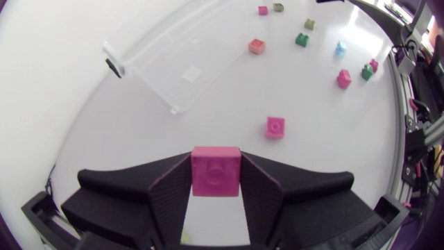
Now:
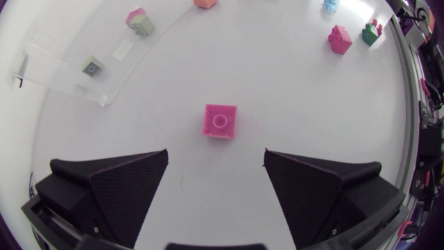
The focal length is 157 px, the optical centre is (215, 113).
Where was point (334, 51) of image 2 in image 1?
[340, 87]
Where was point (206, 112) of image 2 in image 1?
[267, 120]
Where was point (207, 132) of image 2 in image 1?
[268, 132]
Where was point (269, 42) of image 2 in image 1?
[299, 81]
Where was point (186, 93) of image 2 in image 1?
[249, 110]
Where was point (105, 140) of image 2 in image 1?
[178, 139]
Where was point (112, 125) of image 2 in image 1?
[187, 128]
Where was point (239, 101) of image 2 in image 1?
[283, 117]
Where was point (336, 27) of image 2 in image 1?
[341, 71]
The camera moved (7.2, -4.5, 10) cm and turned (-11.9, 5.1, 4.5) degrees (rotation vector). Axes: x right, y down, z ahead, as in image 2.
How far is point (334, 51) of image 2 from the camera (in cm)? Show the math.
Same point in image 1: (340, 87)
Lens distortion: too large to triangulate
Estimated depth ≈ 16.9 cm
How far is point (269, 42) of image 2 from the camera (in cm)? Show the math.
Same point in image 1: (299, 81)
Lens distortion: too large to triangulate
Estimated depth ≈ 19.0 cm
